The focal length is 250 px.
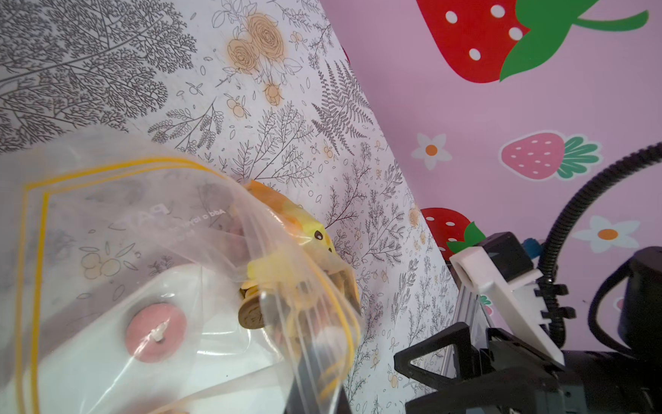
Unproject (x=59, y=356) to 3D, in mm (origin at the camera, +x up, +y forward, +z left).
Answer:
(-69, 117, 134)

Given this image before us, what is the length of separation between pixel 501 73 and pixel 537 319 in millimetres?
278

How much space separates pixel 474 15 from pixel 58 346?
17.63 inches

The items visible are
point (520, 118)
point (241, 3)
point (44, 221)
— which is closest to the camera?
point (44, 221)

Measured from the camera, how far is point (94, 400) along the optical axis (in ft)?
0.40

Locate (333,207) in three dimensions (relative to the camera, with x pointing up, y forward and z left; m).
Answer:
(-0.001, 0.273, -0.001)

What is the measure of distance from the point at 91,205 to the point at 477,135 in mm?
431

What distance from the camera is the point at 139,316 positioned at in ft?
0.46

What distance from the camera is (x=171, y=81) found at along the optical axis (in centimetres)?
17.6

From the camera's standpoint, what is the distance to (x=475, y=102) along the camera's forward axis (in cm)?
35.6

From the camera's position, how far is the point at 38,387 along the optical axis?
11.1cm

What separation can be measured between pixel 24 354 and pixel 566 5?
482mm

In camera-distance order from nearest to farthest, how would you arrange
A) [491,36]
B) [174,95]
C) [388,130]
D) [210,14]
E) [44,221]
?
[44,221] < [174,95] < [210,14] < [491,36] < [388,130]

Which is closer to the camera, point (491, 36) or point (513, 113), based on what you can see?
point (491, 36)

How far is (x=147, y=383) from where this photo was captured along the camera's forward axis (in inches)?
5.46

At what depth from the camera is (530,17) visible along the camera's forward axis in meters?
0.29

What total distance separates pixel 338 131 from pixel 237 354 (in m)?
0.23

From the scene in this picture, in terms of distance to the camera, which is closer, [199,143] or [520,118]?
[199,143]

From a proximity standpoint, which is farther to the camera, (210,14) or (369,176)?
(369,176)

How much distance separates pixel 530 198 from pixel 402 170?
0.625ft

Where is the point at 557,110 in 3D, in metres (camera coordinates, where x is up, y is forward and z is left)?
(0.108, 0.319, -0.271)

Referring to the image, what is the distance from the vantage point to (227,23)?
216 mm

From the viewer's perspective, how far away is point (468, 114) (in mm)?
367
